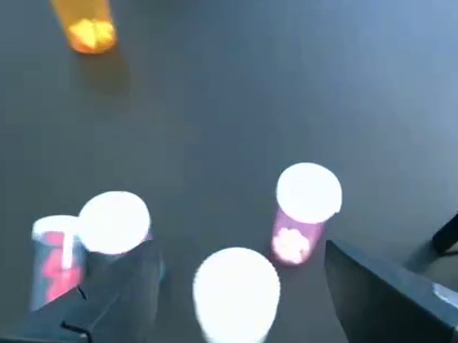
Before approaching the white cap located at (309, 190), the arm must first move 28 mm right and 6 mm up.
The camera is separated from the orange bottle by 297 mm.
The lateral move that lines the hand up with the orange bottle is 110 mm left.
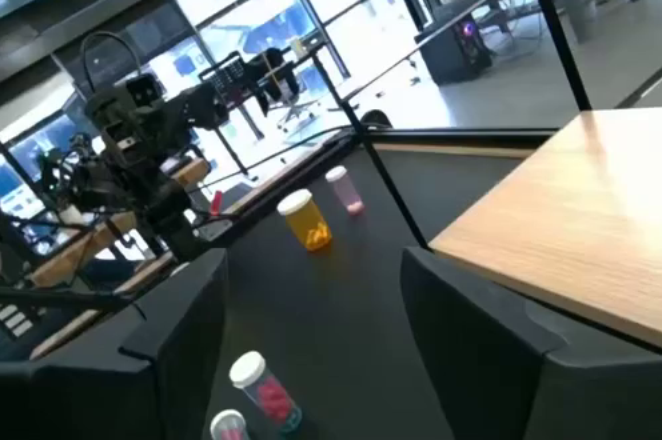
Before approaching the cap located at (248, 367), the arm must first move 35 mm left and 165 mm down.
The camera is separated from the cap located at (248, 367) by 309 mm.
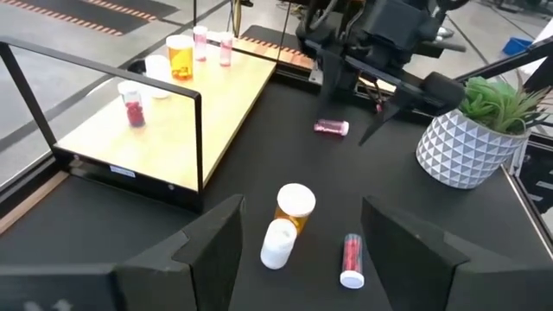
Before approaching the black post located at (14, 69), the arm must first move 276 mm left and 44 mm up.
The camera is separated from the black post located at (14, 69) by 278 mm.
